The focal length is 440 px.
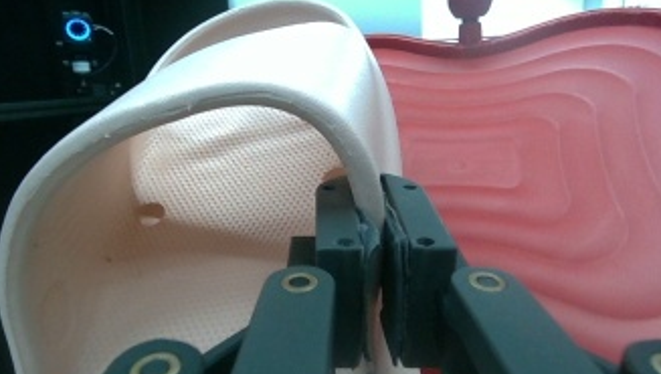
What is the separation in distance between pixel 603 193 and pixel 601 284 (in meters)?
0.050

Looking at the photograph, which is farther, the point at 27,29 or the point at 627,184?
the point at 27,29

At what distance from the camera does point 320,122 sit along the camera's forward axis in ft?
0.303

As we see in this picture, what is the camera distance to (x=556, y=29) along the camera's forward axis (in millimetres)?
300

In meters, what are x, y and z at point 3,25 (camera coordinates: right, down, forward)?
(-0.815, -0.403, 1.080)

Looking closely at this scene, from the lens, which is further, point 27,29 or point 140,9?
point 140,9

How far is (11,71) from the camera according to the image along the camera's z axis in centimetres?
109.7

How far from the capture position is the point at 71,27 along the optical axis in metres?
1.223

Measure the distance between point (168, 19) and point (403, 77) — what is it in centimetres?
139.7

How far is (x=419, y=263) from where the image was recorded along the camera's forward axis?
7.5cm

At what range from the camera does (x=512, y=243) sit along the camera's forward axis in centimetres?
19.9

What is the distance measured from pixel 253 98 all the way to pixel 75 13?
1426 mm

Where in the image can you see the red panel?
[587,176]

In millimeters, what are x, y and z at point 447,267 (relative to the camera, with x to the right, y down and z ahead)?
(20, 14, 76)

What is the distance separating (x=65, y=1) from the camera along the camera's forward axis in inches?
47.89

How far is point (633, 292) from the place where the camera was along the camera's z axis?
16.9 cm

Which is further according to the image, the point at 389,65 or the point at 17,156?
the point at 17,156

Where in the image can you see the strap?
(235, 85)

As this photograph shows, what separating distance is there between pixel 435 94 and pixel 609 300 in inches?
6.77
